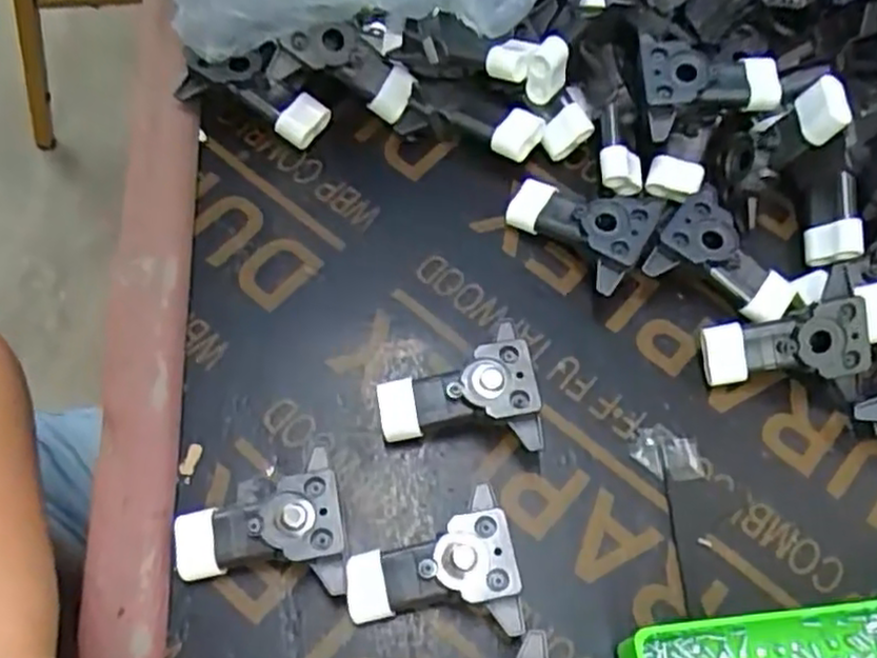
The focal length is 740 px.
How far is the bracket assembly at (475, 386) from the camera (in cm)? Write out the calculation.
Endpoints: (376, 387), (538, 387)
True span ≈ 6.8 cm
Span in the image = 538 - 376 = 162 px
Distance from the camera = focal length · true span / span in the image = 740 · 6.8 / 162 = 31.1 cm
